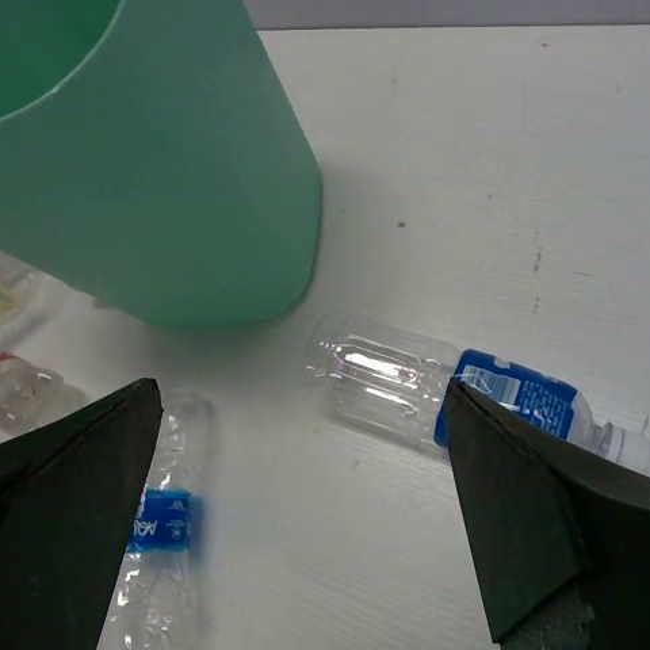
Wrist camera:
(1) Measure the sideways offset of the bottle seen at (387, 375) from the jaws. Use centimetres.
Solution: Maybe 5.3 cm to the right.
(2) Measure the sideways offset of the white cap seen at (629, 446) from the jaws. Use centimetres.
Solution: Maybe 17.5 cm to the right.
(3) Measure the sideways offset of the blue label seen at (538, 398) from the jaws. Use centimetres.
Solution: Maybe 12.6 cm to the right.
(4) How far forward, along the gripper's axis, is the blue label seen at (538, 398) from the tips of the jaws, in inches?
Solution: Roughly 3.1 in.
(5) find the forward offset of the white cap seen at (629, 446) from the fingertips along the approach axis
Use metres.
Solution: 0.055 m in the pointing direction.
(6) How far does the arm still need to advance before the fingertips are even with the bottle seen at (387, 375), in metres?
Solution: Roughly 0.143 m.
